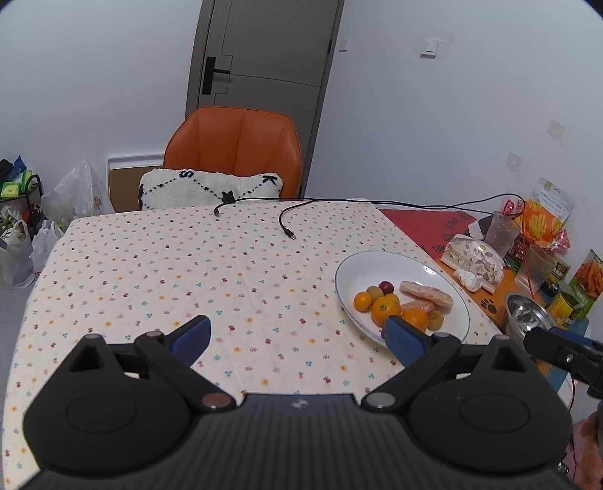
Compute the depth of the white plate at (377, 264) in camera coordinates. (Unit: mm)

429 mm

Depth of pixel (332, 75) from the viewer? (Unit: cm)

155.2 cm

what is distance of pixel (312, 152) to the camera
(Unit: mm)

1875 mm

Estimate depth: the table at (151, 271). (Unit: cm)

36.0 cm

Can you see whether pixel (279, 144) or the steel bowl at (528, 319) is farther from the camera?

pixel (279, 144)

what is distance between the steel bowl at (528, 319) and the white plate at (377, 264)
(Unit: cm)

32.1 cm

